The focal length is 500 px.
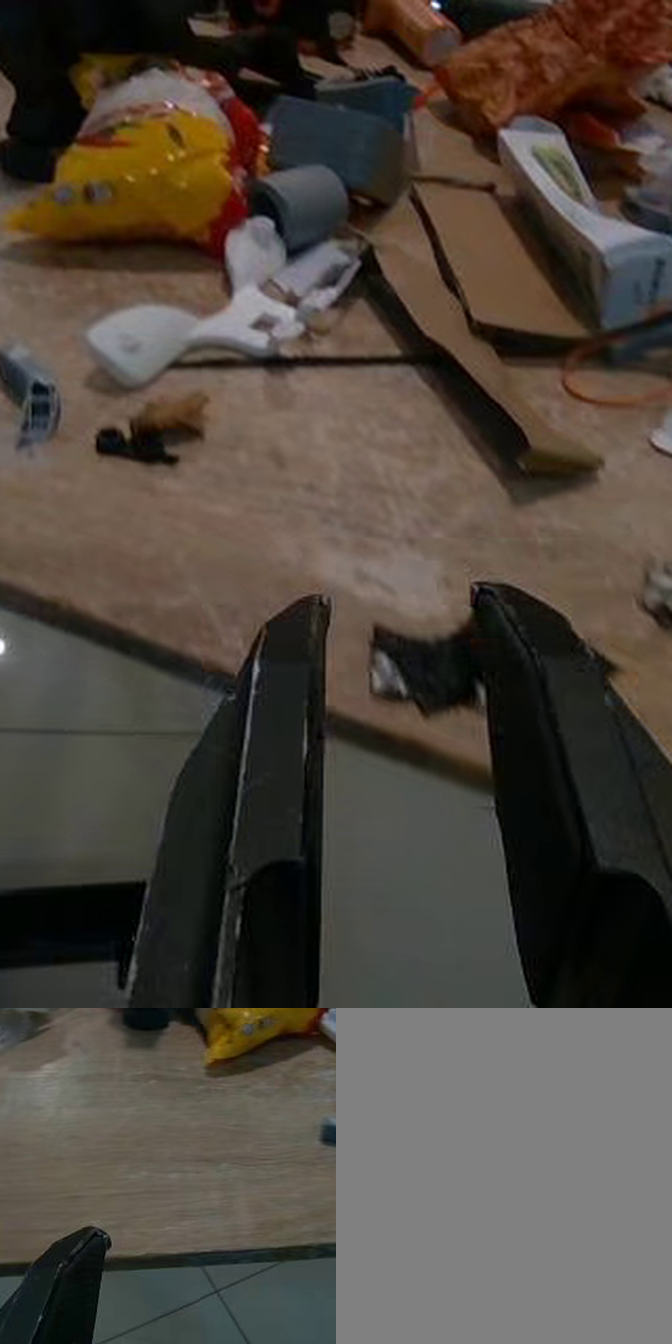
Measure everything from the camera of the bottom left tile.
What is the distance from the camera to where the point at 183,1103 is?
0.293 metres

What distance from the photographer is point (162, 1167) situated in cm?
25.1

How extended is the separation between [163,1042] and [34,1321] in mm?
297

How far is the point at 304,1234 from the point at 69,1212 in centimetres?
10.5

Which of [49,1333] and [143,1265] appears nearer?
[49,1333]

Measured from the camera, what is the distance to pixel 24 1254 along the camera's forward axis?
0.708ft

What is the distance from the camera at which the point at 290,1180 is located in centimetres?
23.9

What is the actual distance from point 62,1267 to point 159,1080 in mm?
240

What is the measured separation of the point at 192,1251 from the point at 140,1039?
19.6 cm

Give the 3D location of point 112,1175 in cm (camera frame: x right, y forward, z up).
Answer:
(-2.7, 25.0, 0.0)

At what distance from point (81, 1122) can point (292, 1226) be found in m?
0.133

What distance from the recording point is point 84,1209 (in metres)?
0.233

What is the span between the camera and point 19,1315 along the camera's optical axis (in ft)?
0.258

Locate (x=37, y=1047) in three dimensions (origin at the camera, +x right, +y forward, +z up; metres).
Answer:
(-0.090, 0.356, 0.089)

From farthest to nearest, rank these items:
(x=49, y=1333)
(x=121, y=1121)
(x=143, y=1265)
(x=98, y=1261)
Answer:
1. (x=121, y=1121)
2. (x=143, y=1265)
3. (x=98, y=1261)
4. (x=49, y=1333)

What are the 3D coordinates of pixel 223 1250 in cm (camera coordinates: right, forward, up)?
(2.3, 21.0, -3.1)

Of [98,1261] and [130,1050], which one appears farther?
[130,1050]

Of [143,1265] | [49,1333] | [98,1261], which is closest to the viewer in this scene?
[49,1333]

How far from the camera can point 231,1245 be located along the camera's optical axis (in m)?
0.212

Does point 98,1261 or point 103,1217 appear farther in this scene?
point 103,1217

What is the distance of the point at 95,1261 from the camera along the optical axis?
10.1cm

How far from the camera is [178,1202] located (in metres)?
0.233

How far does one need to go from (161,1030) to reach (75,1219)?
18.7cm
